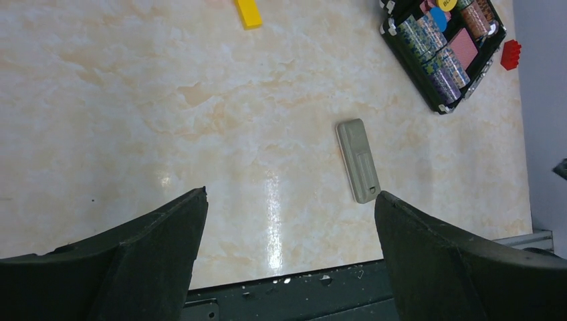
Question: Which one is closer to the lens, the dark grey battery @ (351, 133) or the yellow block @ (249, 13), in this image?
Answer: The yellow block

